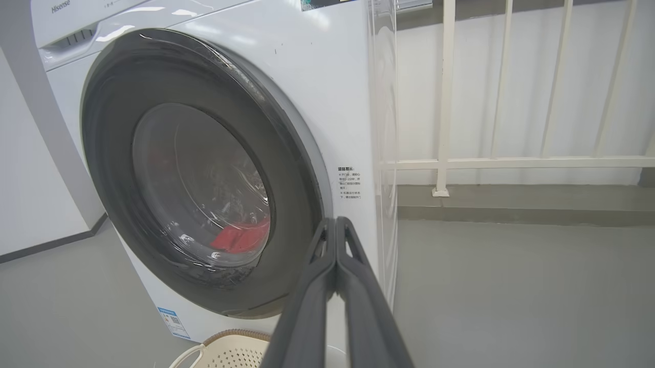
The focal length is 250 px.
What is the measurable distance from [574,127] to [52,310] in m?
2.274

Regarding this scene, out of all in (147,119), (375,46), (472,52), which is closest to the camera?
(375,46)

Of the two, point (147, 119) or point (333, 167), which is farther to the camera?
point (147, 119)

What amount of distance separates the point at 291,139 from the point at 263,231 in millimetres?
247

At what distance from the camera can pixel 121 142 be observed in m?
0.438

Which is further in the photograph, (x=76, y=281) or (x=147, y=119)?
(x=76, y=281)

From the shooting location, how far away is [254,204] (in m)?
0.487

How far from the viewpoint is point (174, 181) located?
53.4 cm

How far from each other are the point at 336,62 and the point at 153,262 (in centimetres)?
53.1

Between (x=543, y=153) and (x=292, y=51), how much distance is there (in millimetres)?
1262

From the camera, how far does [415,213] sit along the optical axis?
121.1 centimetres

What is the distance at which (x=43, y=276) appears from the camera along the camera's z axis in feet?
3.877

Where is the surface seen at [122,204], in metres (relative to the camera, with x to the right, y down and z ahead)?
(-0.408, 0.001, 0.496)

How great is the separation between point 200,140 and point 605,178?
167.7cm

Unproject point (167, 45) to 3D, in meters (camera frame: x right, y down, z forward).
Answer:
(-0.190, -0.191, 0.294)

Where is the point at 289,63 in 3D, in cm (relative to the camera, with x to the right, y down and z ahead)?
(-4.5, -17.3, 30.6)

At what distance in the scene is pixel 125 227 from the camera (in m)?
0.507

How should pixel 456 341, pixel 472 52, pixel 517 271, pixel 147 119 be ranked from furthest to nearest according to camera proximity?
pixel 472 52 > pixel 517 271 > pixel 456 341 > pixel 147 119

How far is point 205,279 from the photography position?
1.655ft

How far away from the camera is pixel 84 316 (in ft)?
2.918

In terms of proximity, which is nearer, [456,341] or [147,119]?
[147,119]

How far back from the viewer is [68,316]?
89.8cm

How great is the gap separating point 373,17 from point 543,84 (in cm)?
117.4
